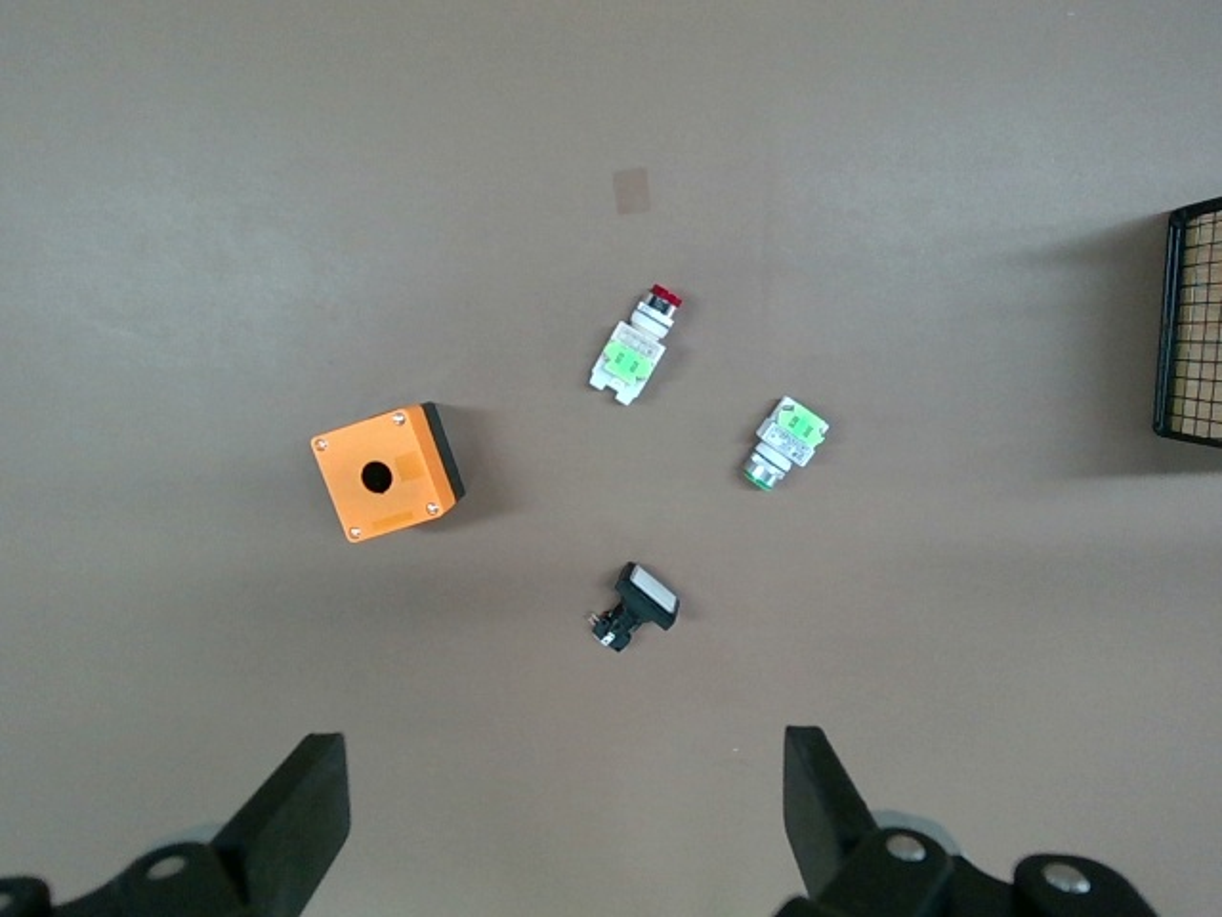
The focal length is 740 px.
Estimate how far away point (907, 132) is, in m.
0.50
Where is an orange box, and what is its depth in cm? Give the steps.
Location: (388, 467)
Endpoints: (329, 492), (452, 451)
Size in pixels = sqrt((452 - 329)**2 + (492 - 451)**2) = 130 px
Actual size ~ 8.9 cm
Distance = focal length * actual size / size in pixels = 740 * 8.9 / 130 = 50.7 cm
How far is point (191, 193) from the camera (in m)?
0.53
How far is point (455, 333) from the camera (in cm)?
53.8
